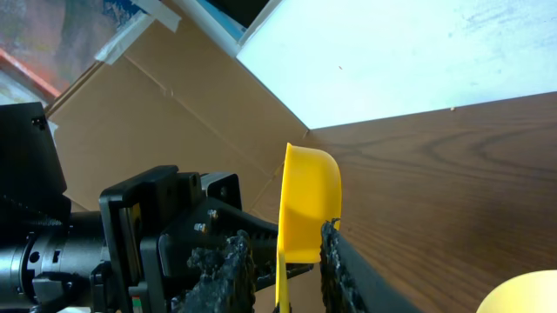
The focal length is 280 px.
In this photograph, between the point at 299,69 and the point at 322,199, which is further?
the point at 299,69

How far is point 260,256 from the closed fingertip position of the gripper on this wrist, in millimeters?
58

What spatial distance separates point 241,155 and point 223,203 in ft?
2.385

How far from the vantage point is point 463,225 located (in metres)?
0.360

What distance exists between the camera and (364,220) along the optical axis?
0.500 m

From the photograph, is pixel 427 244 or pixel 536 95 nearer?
pixel 427 244

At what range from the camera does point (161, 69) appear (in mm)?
816

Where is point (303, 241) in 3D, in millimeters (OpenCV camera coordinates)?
(12, 38, 124)

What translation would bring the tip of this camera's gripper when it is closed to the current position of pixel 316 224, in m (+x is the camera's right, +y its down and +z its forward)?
(0.018, -0.004, 0.031)

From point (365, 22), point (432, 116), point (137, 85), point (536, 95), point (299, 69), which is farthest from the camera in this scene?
point (137, 85)

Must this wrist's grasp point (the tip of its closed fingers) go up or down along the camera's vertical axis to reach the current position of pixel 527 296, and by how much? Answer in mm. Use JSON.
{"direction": "down", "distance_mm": 72}

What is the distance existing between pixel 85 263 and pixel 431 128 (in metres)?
0.558

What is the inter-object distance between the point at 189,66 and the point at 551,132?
818 mm

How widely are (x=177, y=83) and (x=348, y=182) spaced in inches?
22.40

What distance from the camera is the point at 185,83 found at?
842 millimetres

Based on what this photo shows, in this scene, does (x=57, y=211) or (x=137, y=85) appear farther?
(x=137, y=85)

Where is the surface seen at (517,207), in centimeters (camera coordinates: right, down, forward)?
(28.3, 6.1, 32.7)

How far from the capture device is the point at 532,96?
410 mm

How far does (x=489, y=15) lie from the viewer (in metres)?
0.366

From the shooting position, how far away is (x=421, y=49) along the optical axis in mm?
467

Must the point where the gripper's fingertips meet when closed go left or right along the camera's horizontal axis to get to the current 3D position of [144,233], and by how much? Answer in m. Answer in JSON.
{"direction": "left", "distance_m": 0.068}

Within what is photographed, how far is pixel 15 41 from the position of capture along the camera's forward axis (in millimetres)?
686

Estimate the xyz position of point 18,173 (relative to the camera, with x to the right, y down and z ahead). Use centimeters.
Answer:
(-13.9, 1.0, 15.2)

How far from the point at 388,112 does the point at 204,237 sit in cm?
60.3

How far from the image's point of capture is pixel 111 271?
14.6cm

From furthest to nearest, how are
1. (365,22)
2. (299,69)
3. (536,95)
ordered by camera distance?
1. (299,69)
2. (365,22)
3. (536,95)

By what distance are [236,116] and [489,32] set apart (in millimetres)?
668
